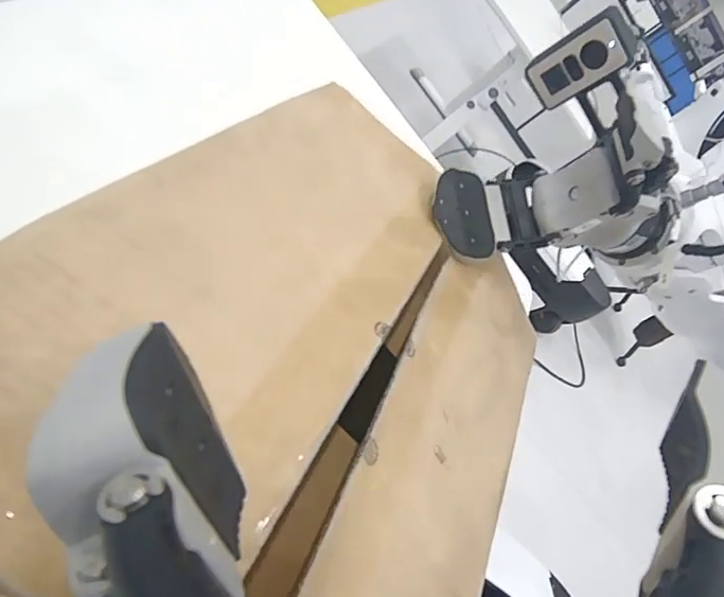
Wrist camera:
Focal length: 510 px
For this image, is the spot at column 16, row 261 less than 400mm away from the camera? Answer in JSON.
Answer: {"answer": true}
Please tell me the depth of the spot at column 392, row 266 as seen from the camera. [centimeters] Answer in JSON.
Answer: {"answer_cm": 28.3}
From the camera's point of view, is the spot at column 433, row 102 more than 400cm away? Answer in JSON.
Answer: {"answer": false}
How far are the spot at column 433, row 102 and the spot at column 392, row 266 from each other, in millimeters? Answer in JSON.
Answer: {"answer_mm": 2386}
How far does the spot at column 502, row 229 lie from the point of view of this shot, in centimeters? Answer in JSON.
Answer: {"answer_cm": 31.6}
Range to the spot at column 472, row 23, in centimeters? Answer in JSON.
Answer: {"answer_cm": 342.0}
